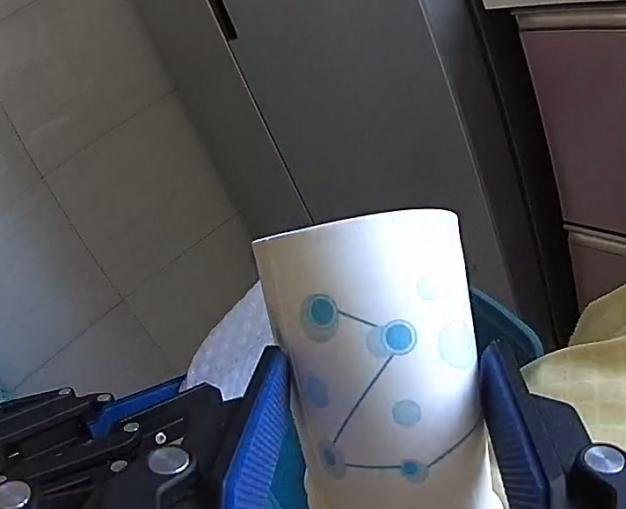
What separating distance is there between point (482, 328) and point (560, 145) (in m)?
0.41

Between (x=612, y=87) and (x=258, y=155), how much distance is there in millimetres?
810

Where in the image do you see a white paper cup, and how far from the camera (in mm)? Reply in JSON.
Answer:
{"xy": [379, 375], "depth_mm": 102}

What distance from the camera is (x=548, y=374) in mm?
218

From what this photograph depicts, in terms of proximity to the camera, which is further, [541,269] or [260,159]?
[260,159]

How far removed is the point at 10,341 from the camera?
1.28m

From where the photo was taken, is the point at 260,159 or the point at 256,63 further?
the point at 260,159

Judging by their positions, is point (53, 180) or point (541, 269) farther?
point (53, 180)

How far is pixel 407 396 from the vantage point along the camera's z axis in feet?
0.33

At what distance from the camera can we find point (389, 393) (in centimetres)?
10.1

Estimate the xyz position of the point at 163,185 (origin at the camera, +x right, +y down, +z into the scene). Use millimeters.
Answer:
(-408, -180, 1419)

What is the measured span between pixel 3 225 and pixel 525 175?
3.931ft

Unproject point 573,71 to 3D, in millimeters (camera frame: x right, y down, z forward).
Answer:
(305, -217, 561)

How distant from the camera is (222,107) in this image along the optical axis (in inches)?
47.13

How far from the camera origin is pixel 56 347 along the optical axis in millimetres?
1356

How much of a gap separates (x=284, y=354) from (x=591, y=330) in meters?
0.19

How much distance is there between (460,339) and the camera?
10.5 cm

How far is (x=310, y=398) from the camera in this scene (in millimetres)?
110
